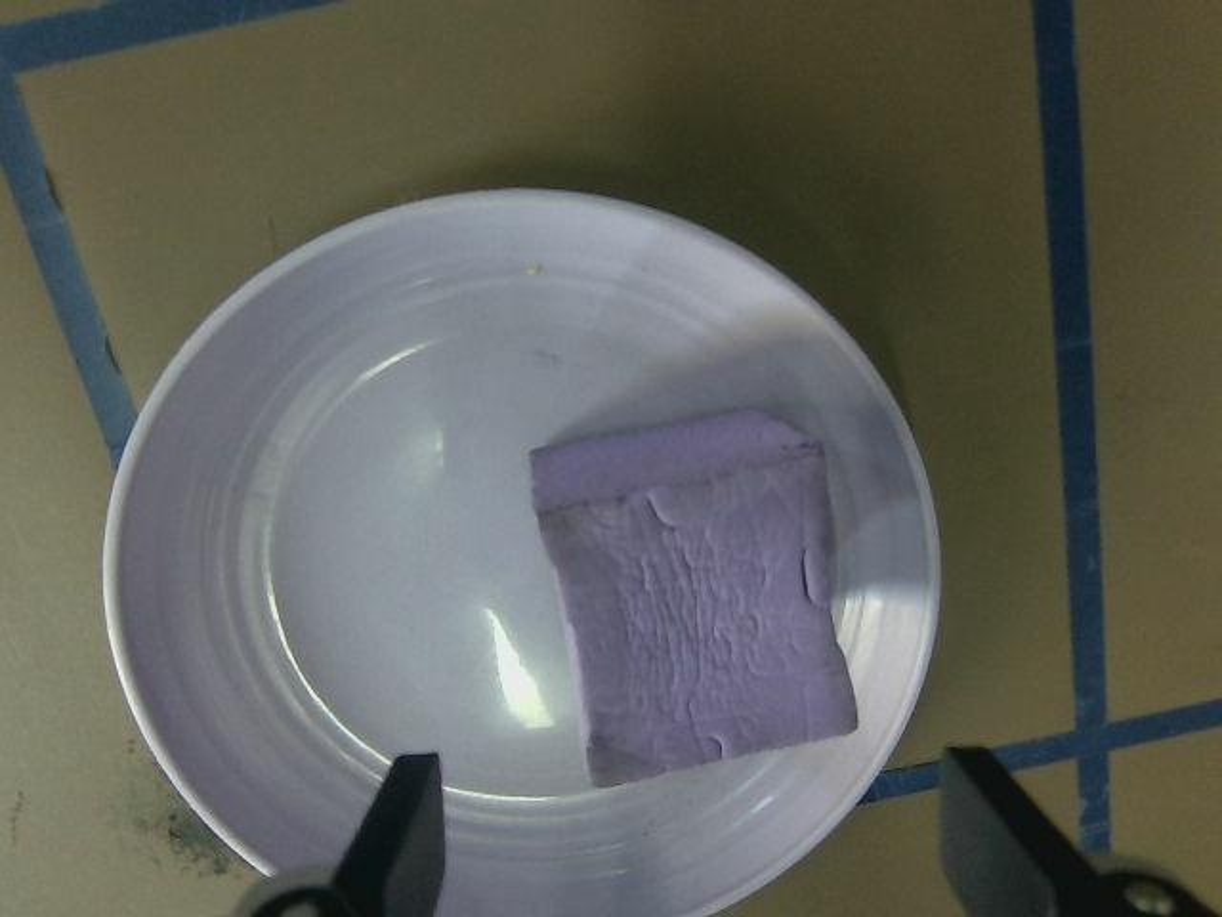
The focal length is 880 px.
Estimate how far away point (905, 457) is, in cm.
20.8
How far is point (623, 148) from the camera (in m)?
0.206
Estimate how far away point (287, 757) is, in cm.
23.3
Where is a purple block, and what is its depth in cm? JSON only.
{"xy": [699, 593], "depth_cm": 17.5}
